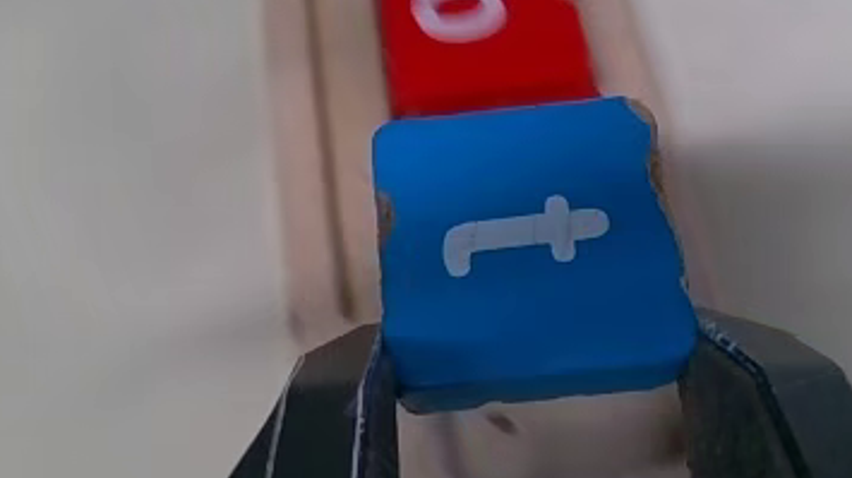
* **the block at (x=531, y=260) observed depth:** 100 millimetres
* **the block at (x=531, y=260) width across:** 31 millimetres
